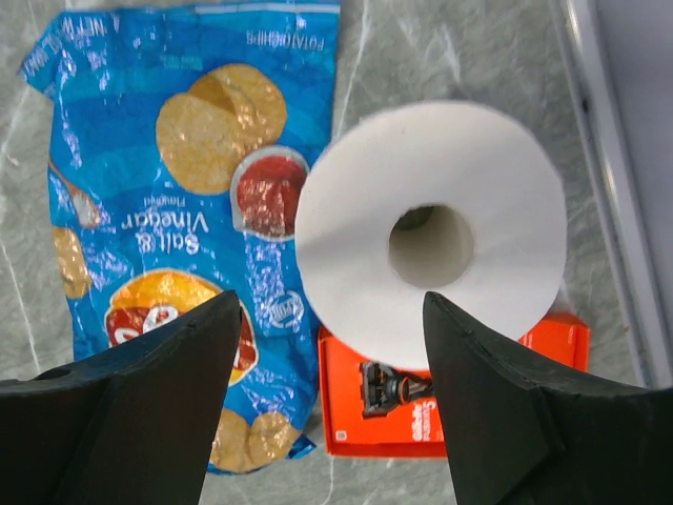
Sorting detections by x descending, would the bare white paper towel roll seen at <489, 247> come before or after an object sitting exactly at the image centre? before
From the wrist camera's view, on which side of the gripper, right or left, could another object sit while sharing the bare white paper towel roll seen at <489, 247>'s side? right
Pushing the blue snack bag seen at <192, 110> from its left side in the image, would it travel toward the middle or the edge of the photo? the middle
